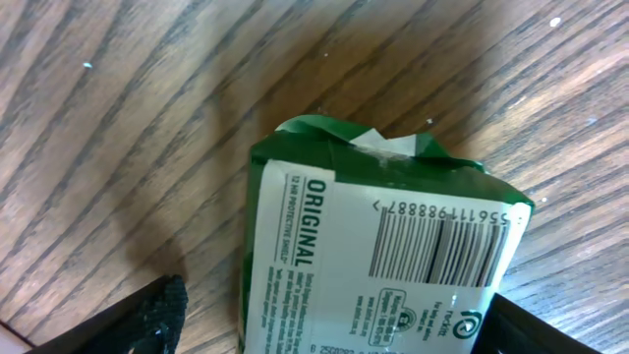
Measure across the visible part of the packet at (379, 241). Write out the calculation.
True span ~ 5.2 cm
Edge pixels: (246, 232), (514, 251)
Span in pixels = sqrt((514 - 246)**2 + (251 - 232)**2) = 269 px
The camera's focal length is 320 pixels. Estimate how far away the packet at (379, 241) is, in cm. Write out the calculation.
Depth = focal length * true span / span in pixels = 320 * 5.2 / 269 = 6.2 cm
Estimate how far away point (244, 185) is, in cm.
8.8
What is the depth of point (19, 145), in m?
0.087
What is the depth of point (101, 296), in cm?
10.7
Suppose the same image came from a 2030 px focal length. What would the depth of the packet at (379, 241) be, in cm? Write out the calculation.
Depth = focal length * true span / span in pixels = 2030 * 5.2 / 269 = 39.2 cm
